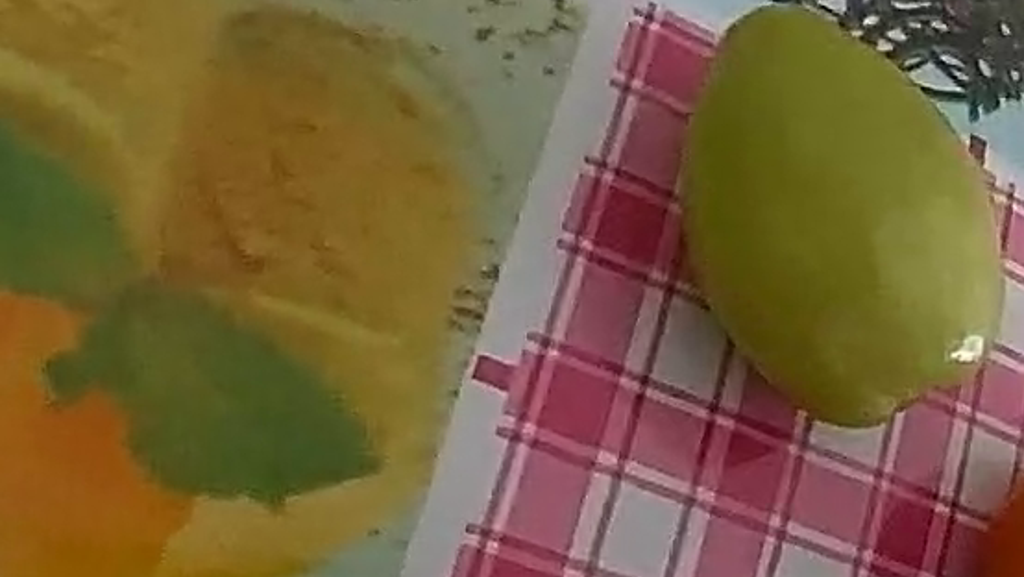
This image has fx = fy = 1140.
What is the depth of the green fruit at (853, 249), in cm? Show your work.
True size ≈ 4.9 cm
Endpoints: (713, 57), (949, 380)
Size in the image = √((949 − 713)² + (380 − 57)²) = 400 px
Distance = focal length × true size / size in the image = 1140 × 4.9 / 400 = 14.0 cm
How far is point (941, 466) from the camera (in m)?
0.162
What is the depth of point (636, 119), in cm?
15.9
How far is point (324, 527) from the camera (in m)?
0.136
